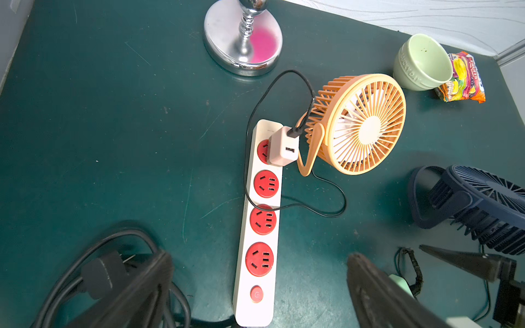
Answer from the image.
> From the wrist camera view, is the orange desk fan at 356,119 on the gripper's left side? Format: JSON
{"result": false}
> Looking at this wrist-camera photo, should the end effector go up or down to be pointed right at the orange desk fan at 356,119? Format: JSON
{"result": "up"}
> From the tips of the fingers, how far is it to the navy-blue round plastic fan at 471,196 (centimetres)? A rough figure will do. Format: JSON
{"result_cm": 35}
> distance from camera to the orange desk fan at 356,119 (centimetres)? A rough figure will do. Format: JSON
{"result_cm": 23}
